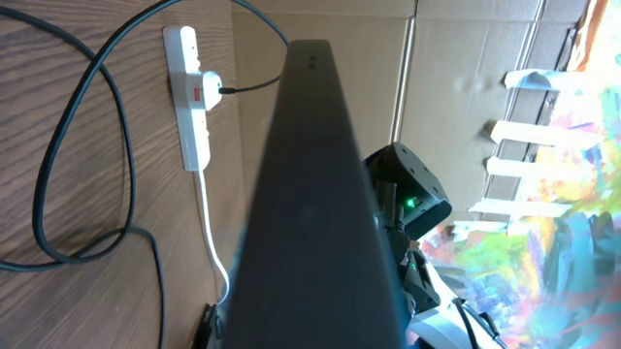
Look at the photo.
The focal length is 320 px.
Tell me: the surface at column 554, row 129 or the surface at column 171, row 234, which is nearer the camera? Use a full sentence.
Between the surface at column 554, row 129 and the surface at column 171, row 234, the one that comes first in depth is the surface at column 171, row 234.
Find the depth of the socket @ column 189, row 126. Use a full sentence.
Seen from the camera, the socket @ column 189, row 126 lies at a depth of 18.0 inches.
How far away does the black plug @ column 230, row 90 sit from the point where this was shot? Use a full sentence.
The black plug @ column 230, row 90 lies at roughly 18.2 inches from the camera.
